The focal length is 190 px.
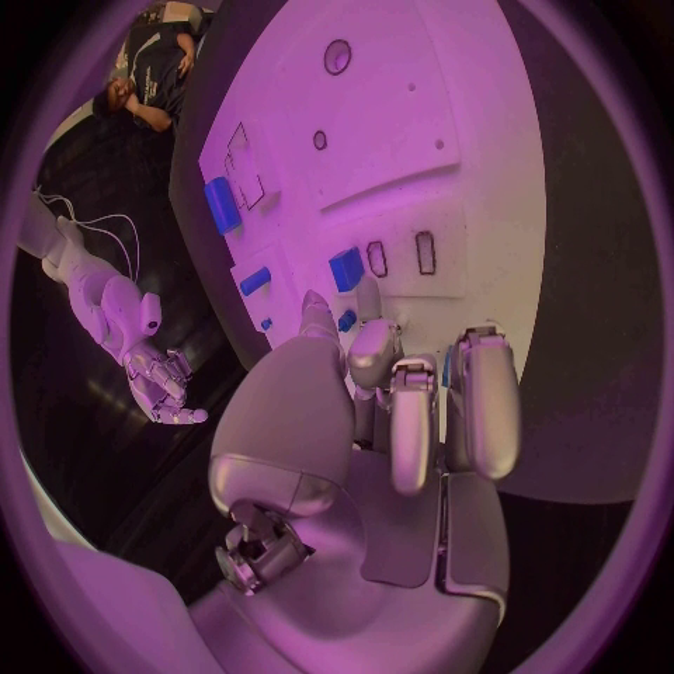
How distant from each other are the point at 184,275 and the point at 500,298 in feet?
3.959

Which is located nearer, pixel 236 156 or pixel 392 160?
pixel 392 160

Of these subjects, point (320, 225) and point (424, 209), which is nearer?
point (424, 209)

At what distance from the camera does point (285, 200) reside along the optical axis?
0.166m

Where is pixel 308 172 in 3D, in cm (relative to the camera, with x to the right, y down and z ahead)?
(-2.7, -10.9, 13.2)

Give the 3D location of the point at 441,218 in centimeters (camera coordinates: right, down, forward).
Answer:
(6.1, -5.9, 9.8)

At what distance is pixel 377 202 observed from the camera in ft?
0.401

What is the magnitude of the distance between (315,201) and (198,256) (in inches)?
16.99

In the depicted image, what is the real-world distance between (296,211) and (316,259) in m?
0.043

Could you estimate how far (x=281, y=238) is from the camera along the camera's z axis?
19.5 cm

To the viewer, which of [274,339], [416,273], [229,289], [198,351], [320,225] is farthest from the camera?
[198,351]

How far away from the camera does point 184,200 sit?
0.312 metres

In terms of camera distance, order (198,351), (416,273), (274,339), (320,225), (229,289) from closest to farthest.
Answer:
(416,273) < (320,225) < (274,339) < (229,289) < (198,351)

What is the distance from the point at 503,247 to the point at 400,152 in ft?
0.257

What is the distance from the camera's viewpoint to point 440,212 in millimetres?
98

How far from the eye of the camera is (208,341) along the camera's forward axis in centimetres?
100.6

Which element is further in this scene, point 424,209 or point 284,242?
point 284,242

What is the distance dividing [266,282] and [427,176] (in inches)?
7.59

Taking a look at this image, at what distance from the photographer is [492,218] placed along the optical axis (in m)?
0.084

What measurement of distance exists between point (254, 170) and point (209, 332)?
3.676ft

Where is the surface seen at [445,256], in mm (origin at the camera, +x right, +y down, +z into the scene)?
(67, -43, 108)

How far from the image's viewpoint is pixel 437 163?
0.274 feet

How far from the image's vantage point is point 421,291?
12.9 cm
